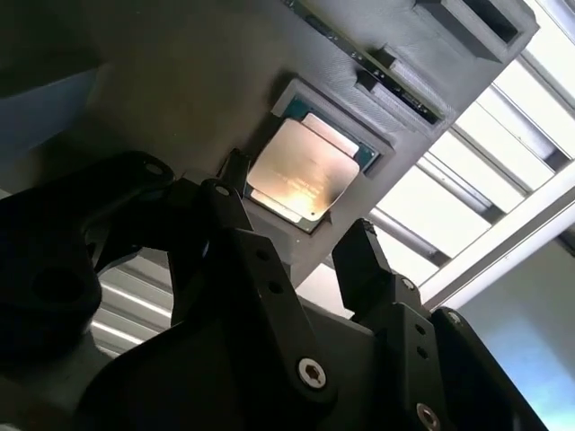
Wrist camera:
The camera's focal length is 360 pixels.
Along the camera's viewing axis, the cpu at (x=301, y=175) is 16.3 cm out.
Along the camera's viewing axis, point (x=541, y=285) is 133.6 cm out.
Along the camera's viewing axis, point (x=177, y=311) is 9.4 cm out.
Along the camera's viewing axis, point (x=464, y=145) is 17.9 cm out.
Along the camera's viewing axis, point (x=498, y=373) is 9.1 cm out.
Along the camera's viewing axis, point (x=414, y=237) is 21.0 cm out.
